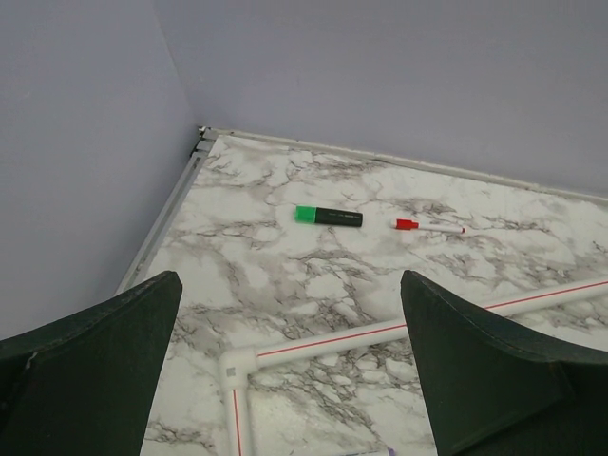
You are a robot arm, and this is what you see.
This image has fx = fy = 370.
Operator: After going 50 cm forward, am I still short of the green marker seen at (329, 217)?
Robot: no
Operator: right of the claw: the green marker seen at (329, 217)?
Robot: yes
